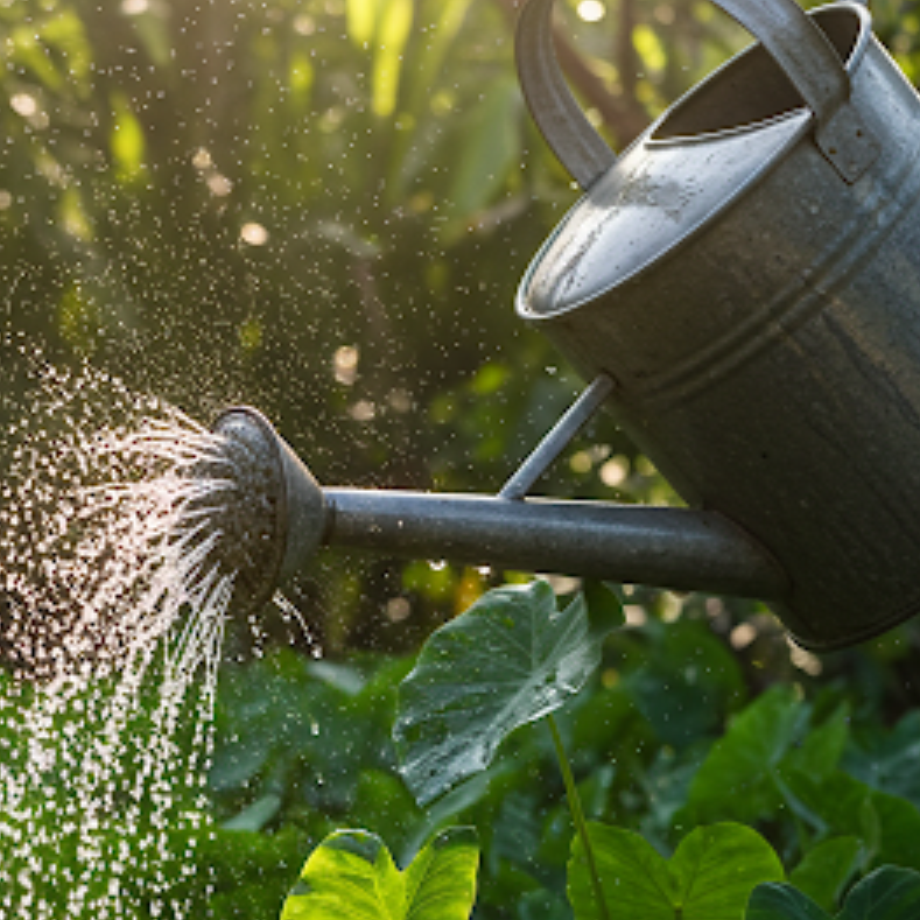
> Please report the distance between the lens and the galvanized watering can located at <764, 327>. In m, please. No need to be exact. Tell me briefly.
Estimated at 1.4 m.
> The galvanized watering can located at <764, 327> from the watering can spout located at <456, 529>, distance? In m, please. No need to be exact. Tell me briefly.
~0.2 m
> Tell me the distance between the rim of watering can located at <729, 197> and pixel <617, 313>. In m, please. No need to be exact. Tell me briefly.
0.1 m
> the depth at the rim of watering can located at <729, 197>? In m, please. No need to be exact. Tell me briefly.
Maybe 1.4 m.
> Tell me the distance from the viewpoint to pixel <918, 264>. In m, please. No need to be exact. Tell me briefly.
Maybe 1.4 m.
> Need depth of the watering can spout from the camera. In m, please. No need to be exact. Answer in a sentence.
The depth is 1.4 m.
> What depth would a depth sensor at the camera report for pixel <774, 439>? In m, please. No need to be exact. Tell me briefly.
1.5 m from the camera.
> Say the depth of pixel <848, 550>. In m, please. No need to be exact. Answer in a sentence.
I'd say 1.5 m.
